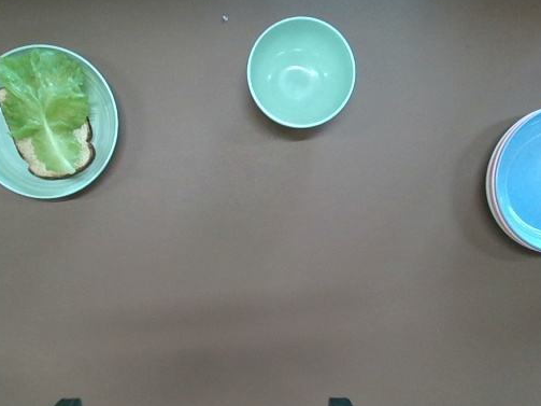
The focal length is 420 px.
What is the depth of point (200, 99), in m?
0.57
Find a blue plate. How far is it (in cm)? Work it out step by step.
Location: (534, 178)
Endpoints: (534, 115), (534, 247)
Size in pixels = 247 − 115 = 132 px
Actual size ≈ 17.2 cm
Distance from the camera = focal length × actual size / size in pixels = 420 × 17.2 / 132 = 54.7 cm
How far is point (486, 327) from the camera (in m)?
0.59
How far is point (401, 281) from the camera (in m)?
0.59
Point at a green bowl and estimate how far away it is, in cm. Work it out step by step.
Location: (301, 65)
Endpoints: (301, 16), (301, 127)
Size in pixels = 127 − 16 = 111 px
Actual size ≈ 13.7 cm
Distance from the camera = focal length × actual size / size in pixels = 420 × 13.7 / 111 = 51.8 cm
